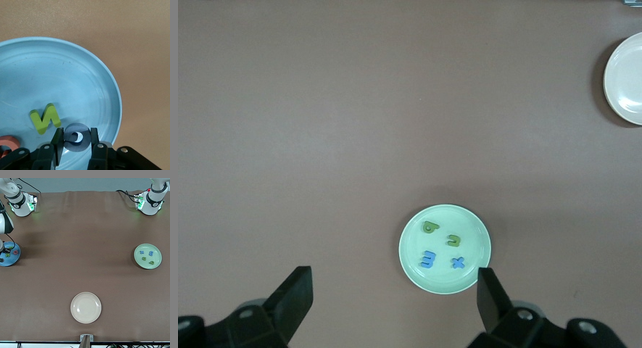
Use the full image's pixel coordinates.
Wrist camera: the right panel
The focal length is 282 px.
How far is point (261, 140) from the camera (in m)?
0.613
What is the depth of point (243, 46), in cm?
60.1
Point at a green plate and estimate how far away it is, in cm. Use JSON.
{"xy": [477, 245], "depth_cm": 62.8}
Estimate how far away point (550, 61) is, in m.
0.616
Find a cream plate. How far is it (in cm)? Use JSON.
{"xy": [627, 69], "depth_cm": 61.1}
